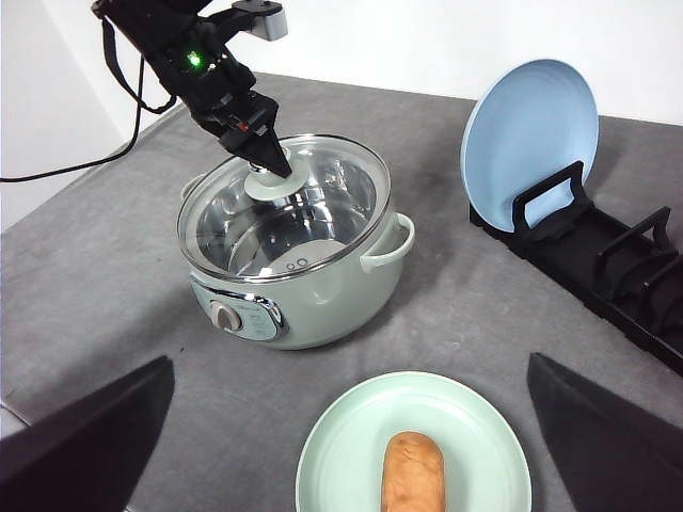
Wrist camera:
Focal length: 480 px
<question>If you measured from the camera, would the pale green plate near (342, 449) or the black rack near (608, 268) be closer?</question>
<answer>the pale green plate</answer>
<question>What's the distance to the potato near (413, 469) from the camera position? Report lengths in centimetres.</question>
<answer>roughly 39.8 cm</answer>
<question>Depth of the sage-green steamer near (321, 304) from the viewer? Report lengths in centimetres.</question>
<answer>roughly 48.1 cm</answer>
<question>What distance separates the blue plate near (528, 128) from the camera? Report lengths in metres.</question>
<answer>roughly 0.582 m</answer>
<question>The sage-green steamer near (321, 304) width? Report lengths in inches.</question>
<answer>roughly 8.7 in</answer>
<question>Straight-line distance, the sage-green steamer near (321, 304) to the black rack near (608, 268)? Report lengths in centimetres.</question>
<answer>roughly 32.4 cm</answer>
